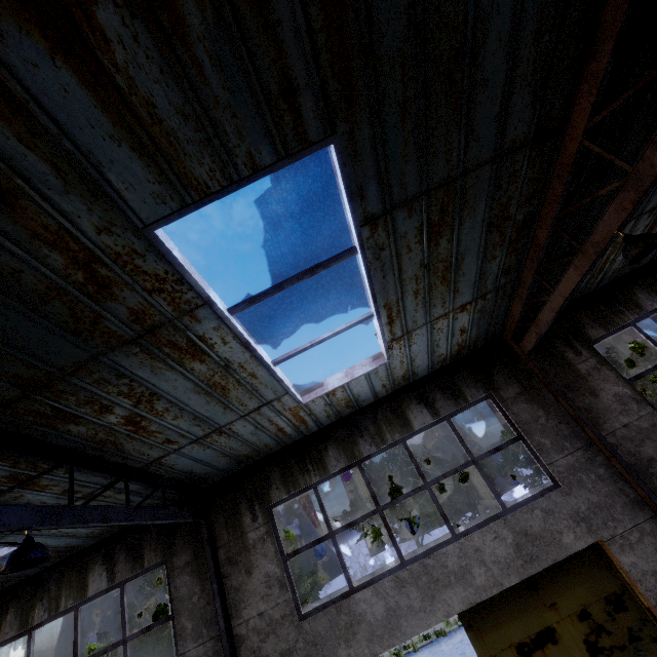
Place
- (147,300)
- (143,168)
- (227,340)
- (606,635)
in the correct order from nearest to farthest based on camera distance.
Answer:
1. (143,168)
2. (147,300)
3. (227,340)
4. (606,635)

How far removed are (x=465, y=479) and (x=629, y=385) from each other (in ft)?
71.0

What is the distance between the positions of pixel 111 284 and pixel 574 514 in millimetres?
8157

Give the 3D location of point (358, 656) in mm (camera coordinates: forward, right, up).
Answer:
(5738, 529, -5729)

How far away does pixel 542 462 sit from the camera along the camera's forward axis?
6.54 m

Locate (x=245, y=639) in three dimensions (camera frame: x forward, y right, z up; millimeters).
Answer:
(6199, -1559, -5860)

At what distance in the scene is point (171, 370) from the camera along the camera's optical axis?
4492 millimetres

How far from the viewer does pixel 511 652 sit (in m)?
5.51

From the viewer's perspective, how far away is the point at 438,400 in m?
7.47

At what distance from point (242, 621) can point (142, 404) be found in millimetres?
4914

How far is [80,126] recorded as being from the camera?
2357mm

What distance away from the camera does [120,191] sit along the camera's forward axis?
2.74 meters

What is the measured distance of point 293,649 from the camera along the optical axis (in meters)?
5.98

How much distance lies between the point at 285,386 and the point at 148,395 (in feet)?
6.99

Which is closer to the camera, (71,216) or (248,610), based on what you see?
(71,216)

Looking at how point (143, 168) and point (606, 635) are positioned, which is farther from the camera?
point (606, 635)

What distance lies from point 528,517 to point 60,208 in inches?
323

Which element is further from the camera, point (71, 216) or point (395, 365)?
point (395, 365)

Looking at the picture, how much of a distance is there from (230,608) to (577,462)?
7.36 meters

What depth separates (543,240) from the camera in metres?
5.23

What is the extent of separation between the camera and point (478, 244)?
5023 millimetres

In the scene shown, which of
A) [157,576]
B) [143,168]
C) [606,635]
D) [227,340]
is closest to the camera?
[143,168]

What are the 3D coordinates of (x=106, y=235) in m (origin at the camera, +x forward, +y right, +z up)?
(2.95, -1.99, 0.83)
